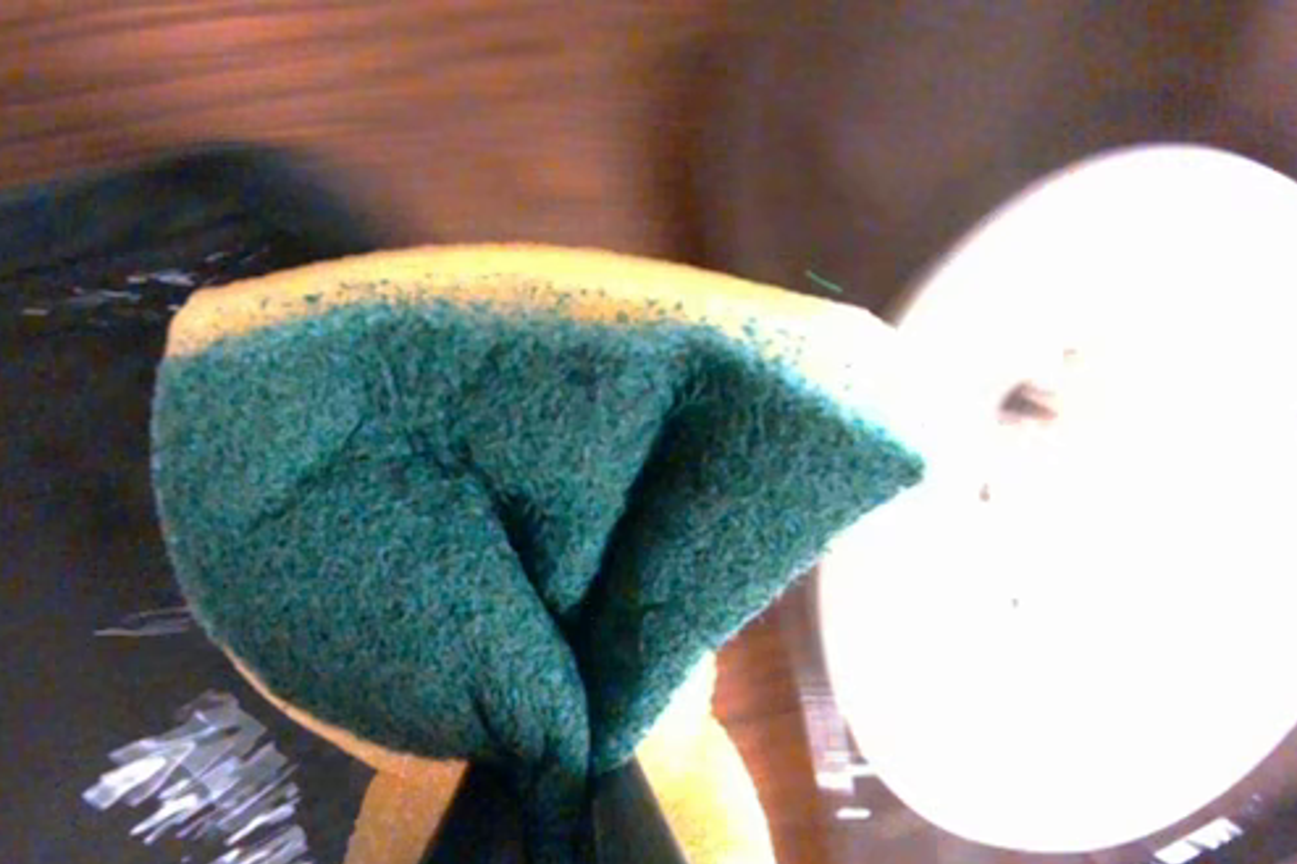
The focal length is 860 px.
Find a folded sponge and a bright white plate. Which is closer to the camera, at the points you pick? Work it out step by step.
Folded sponge: pixel (508, 529), depth ≈ 8.6 cm
Bright white plate: pixel (1140, 500), depth ≈ 24.9 cm
Comparison: 8.6 < 24.9
Closer: folded sponge
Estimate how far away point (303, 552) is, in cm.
8.2
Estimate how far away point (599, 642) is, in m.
0.085
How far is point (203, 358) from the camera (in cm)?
8.0
